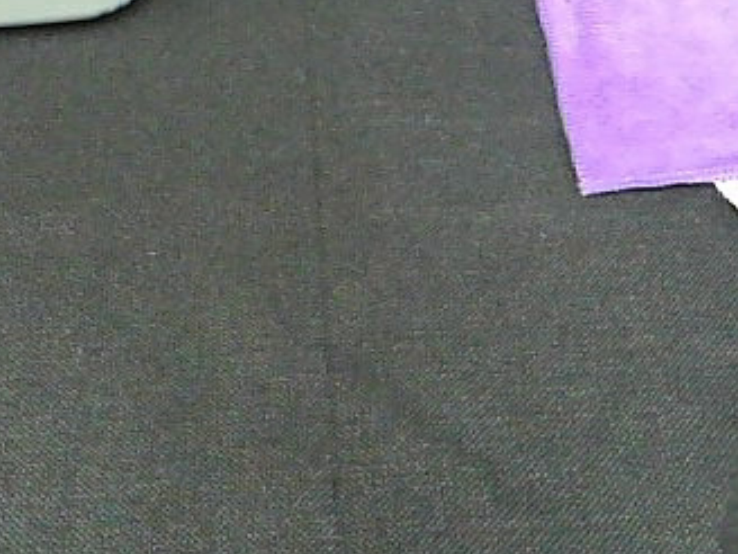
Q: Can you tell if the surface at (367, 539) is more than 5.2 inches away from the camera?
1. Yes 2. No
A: 1. Yes
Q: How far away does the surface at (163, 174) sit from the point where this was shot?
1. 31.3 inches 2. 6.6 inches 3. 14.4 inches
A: 3. 14.4 inches
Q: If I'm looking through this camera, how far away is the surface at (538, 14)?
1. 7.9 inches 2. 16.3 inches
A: 2. 16.3 inches
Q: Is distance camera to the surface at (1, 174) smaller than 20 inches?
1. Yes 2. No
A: 1. Yes
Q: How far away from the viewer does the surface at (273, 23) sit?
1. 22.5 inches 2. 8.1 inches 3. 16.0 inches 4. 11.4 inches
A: 3. 16.0 inches
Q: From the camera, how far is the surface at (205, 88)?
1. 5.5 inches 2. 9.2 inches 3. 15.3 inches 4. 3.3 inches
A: 3. 15.3 inches
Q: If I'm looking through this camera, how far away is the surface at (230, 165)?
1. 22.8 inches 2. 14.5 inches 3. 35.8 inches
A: 2. 14.5 inches
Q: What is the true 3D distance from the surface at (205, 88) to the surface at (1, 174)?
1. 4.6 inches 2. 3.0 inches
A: 2. 3.0 inches
